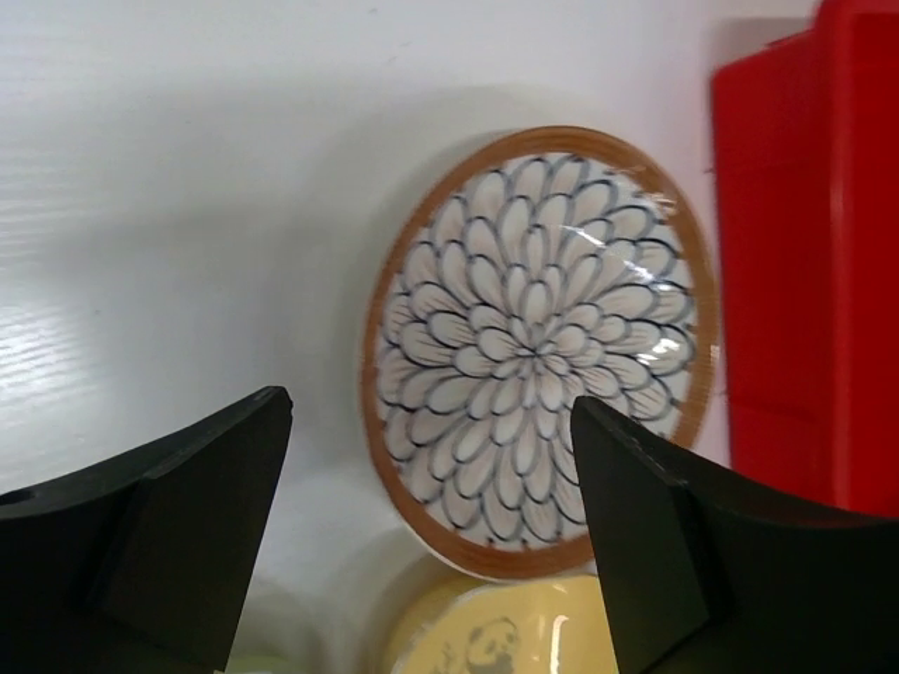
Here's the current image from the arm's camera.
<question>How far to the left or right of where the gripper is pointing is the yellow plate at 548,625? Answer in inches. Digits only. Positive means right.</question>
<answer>+2.4</answer>
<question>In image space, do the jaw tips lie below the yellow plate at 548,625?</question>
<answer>no</answer>
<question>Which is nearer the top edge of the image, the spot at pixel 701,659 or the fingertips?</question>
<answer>the fingertips</answer>
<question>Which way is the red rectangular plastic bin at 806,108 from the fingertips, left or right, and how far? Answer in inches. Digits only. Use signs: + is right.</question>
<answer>+7.0</answer>
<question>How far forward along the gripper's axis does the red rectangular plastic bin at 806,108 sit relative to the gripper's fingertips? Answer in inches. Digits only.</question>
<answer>6.9</answer>
